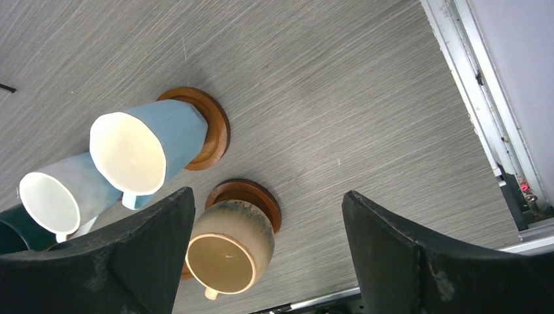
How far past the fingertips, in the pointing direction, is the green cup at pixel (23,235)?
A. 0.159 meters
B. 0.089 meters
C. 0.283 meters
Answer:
B
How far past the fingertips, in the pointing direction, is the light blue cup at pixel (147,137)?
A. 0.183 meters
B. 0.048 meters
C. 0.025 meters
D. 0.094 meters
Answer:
D
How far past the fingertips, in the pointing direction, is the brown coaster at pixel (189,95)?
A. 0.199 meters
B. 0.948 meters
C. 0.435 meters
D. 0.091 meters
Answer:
A
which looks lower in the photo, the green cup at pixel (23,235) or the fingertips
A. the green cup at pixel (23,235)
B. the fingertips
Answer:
A
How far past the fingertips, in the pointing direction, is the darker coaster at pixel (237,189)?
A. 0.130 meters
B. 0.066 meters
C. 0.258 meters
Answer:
A
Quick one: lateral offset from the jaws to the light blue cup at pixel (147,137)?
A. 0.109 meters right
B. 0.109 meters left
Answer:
B
